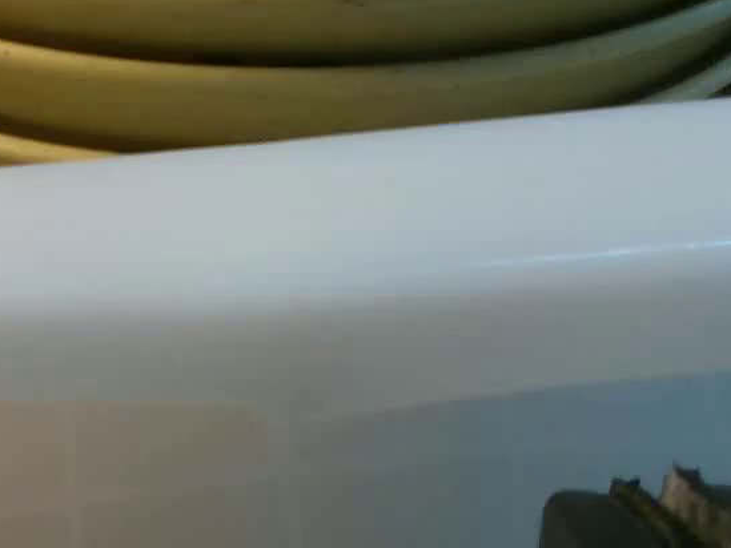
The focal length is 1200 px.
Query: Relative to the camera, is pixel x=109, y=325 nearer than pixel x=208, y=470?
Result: Yes.
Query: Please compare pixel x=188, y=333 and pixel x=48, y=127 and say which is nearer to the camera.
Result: Pixel x=188, y=333.
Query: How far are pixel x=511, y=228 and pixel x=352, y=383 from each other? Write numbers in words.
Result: Two centimetres.
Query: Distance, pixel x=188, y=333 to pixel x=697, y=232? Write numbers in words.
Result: Five centimetres.
